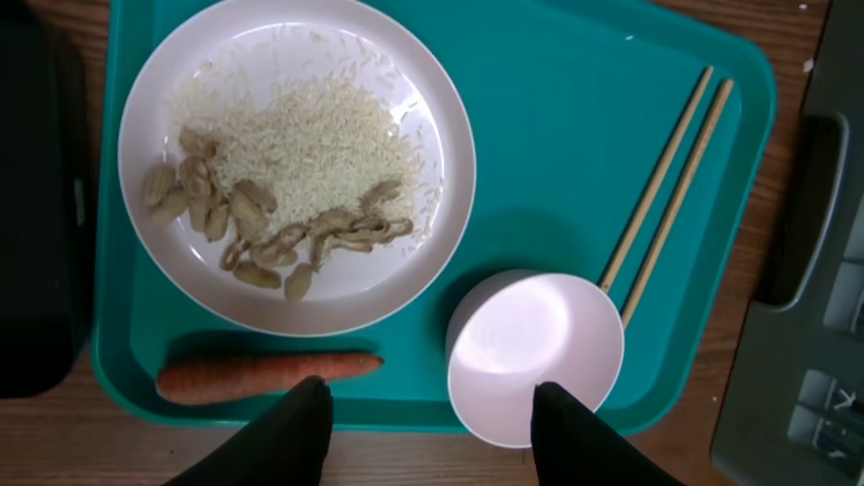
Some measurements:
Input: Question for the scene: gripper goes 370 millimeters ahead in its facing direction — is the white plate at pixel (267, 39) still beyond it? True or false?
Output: false
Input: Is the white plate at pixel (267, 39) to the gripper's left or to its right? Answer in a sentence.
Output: The side of the gripper that the white plate at pixel (267, 39) is on is the left.
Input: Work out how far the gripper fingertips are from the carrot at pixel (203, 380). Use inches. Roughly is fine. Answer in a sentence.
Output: Measured from the fingertips, the carrot at pixel (203, 380) is 8 inches away.
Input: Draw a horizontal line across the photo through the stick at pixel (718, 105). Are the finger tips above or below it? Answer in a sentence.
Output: The finger tips appear below the stick at pixel (718, 105) in the photo.
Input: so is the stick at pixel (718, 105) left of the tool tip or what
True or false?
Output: false
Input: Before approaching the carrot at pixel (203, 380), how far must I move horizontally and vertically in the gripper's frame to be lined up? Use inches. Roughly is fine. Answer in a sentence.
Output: The in-plane displacement from the gripper axis to the carrot at pixel (203, 380) amounts to 5 inches left and 4 inches down.
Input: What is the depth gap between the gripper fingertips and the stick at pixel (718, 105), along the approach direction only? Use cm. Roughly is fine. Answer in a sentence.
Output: Measured along the approach axis, the fingertips are short of the stick at pixel (718, 105) by 25 centimeters.
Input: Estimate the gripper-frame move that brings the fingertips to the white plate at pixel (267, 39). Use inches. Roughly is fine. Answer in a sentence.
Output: The TCP reaches the white plate at pixel (267, 39) after a tool-frame translation of 3 inches left, 3 inches up and 7 inches forward.
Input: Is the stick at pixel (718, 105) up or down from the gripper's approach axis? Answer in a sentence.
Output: In the gripper's own frame, pointing straight at the stick at pixel (718, 105) requires the gripper to move up.
